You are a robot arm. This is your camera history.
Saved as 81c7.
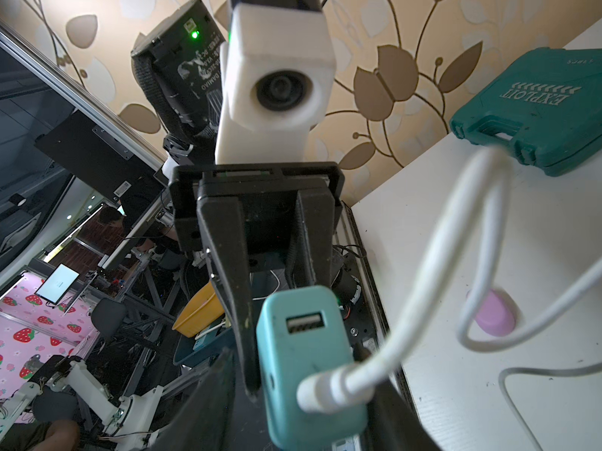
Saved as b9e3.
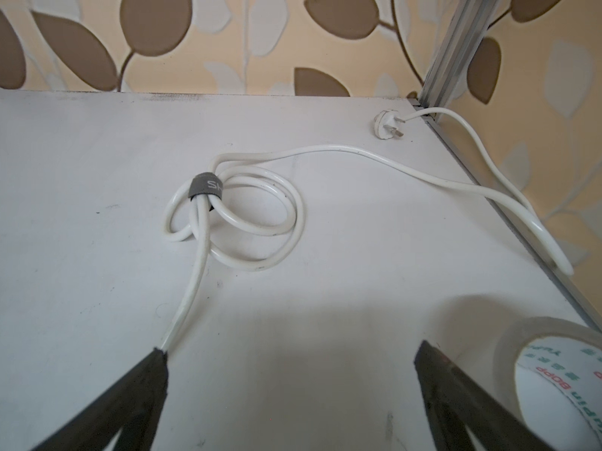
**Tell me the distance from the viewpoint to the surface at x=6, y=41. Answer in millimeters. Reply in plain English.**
Its depth is about 304 mm.

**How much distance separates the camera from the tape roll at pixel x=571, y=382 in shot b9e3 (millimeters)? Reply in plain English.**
Its depth is about 156 mm.

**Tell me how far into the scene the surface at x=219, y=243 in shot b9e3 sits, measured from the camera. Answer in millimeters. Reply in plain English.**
Looks like 207 mm.

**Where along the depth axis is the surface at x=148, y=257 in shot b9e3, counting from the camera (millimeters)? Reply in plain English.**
It's roughly 194 mm from the lens.

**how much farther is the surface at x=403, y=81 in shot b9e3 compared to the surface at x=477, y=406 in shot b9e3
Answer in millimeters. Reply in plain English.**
Looks like 366 mm.

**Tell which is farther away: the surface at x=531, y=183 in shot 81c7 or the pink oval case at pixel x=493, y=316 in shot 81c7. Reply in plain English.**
The surface at x=531, y=183 in shot 81c7 is deeper.

